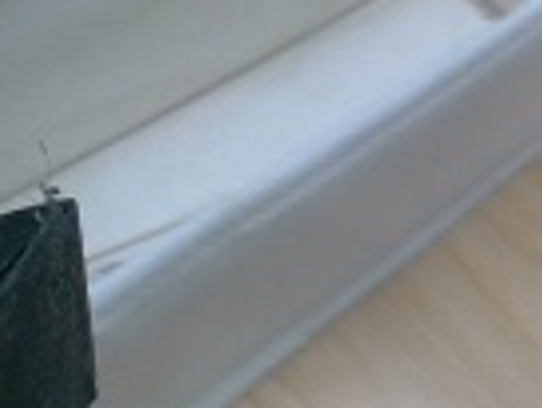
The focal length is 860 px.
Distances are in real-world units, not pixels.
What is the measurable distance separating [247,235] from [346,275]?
0.085 metres

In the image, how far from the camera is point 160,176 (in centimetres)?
32.2

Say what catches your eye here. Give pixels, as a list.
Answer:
- box (385, 81)

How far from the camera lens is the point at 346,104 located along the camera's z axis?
1.121ft

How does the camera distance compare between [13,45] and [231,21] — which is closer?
[13,45]

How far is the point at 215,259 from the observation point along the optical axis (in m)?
0.213

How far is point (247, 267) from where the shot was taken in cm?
22.8

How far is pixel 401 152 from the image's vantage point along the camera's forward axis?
0.245 meters

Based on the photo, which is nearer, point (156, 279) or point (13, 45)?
point (156, 279)

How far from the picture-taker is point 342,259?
10.84 inches

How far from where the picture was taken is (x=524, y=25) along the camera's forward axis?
0.243 metres

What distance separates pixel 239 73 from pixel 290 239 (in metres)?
0.130

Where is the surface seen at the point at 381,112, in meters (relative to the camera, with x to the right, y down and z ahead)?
(0.029, -0.024, 0.223)

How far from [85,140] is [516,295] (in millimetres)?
166

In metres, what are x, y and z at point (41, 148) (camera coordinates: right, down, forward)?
(-0.077, -0.019, 0.308)

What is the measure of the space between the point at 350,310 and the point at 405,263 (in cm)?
2.8

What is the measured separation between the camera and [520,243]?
0.321m
